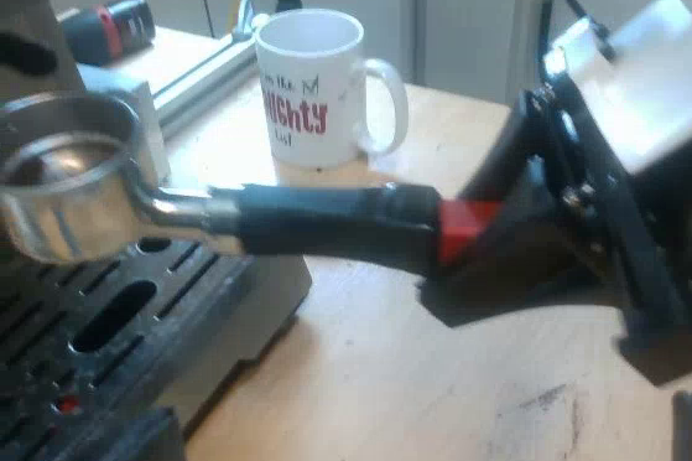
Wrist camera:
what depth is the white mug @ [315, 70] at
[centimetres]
53.4 cm
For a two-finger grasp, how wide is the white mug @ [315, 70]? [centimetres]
10.2 cm
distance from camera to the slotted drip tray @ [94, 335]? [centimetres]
38.4 cm
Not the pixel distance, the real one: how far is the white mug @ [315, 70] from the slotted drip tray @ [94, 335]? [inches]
9.8 in
